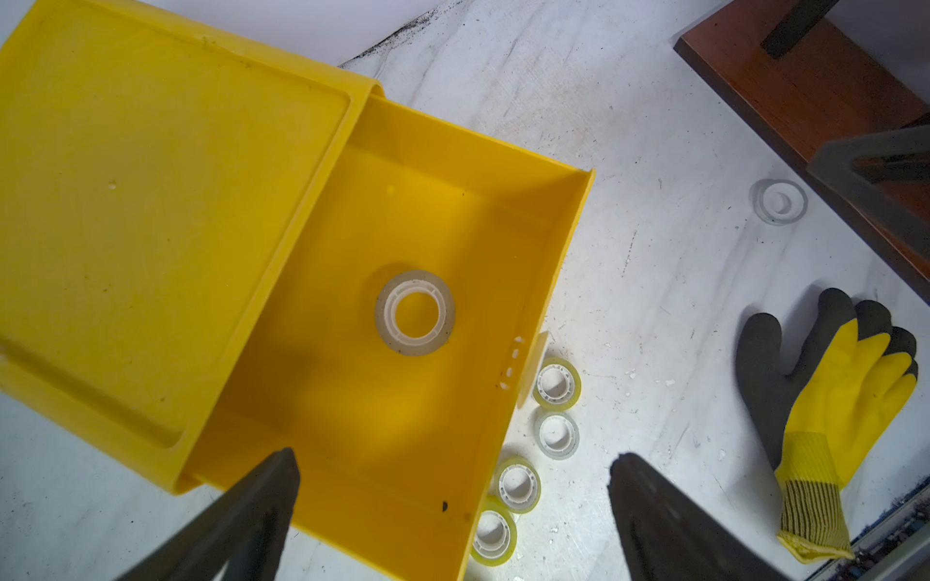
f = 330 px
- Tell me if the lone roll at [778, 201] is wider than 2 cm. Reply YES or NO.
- YES
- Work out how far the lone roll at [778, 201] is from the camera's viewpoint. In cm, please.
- 36.1 cm
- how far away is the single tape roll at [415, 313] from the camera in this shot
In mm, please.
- 198 mm
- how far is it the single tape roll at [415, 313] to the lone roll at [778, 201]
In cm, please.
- 42.7 cm
